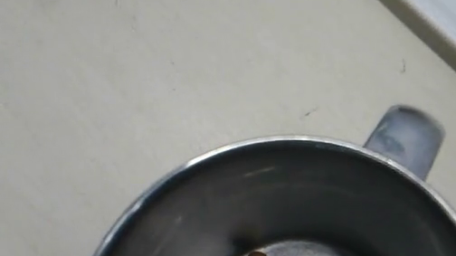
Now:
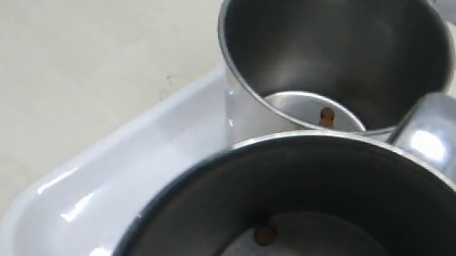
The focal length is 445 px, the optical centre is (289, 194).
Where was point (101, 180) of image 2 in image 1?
out of view
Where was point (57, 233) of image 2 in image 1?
out of view
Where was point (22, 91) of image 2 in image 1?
out of view
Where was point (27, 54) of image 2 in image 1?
out of view
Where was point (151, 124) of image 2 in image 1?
out of view
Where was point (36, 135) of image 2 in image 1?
out of view
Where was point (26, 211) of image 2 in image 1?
out of view
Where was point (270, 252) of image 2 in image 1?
moved
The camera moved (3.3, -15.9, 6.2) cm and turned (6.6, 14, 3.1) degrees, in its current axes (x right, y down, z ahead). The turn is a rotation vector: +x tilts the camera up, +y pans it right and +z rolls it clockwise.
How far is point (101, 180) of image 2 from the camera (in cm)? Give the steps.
Same point in image 1: out of view, so can't triangulate
Estimated depth ~ 21.4 cm
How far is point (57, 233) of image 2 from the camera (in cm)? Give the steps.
Same point in image 1: out of view, so can't triangulate
Estimated depth ~ 19.8 cm
